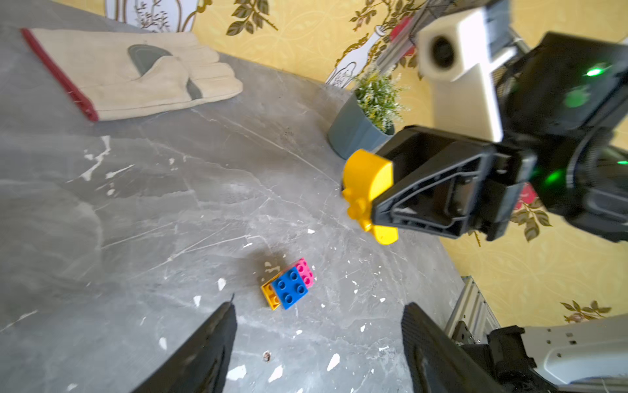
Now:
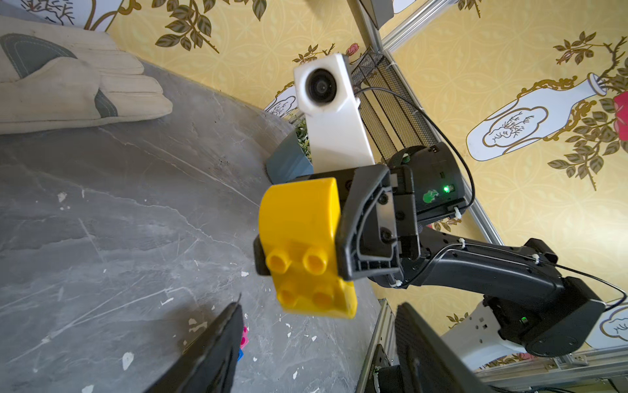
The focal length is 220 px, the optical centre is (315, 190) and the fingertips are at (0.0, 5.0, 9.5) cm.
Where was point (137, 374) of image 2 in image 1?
[229, 295]
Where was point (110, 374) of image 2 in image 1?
[210, 291]
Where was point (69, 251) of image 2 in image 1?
[179, 200]
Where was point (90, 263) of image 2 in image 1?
[192, 209]
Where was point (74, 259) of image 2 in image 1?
[183, 206]
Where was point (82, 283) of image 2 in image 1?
[188, 223]
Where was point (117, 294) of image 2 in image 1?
[212, 234]
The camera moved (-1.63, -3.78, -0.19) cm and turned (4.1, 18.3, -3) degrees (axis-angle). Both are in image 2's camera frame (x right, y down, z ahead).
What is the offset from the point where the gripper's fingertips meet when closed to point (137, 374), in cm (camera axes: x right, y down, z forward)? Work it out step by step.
In image 1: (229, 295)
Lens distortion: small, but non-square pixels can throw off triangulation
Depth ≈ 21.4 cm
Right of the camera ≈ -17.4 cm
Down from the camera ≈ 16.8 cm
Offset = (right, down, depth) - fingertips = (-17.4, 16.8, 21.4) - (0.0, 5.0, 9.5) = (-17.4, 11.8, 11.9) cm
Between the fingers? no
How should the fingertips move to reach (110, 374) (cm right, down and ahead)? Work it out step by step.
In image 1: (210, 291)
Lens distortion: small, but non-square pixels can throw off triangulation
Depth ≈ 20.0 cm
Right of the camera ≈ -18.7 cm
Down from the camera ≈ 15.7 cm
Offset = (right, down, depth) - fingertips = (-18.7, 15.7, 20.0) - (0.0, 5.0, 9.5) = (-18.7, 10.7, 10.5) cm
Between the fingers? no
